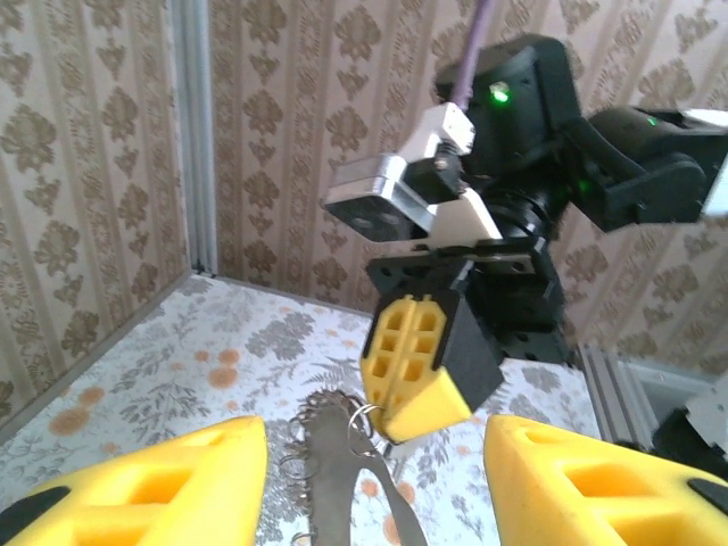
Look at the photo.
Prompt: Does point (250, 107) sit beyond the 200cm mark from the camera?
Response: Nope

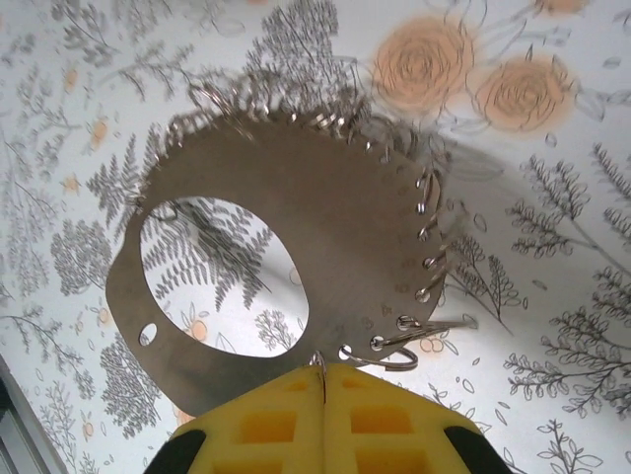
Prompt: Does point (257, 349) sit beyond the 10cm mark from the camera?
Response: Yep

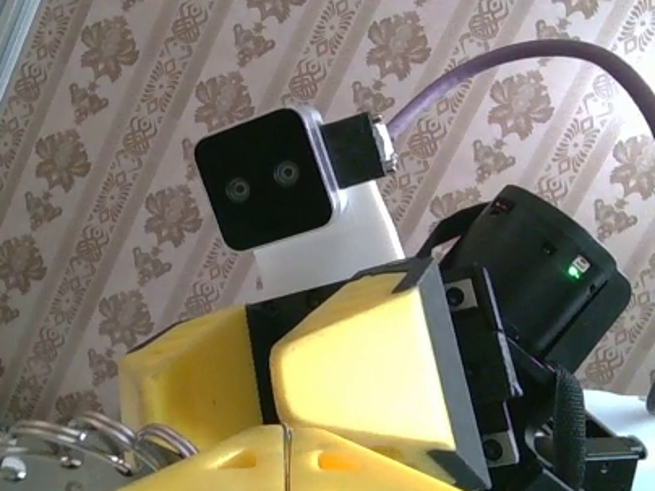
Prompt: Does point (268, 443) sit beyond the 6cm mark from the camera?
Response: Yep

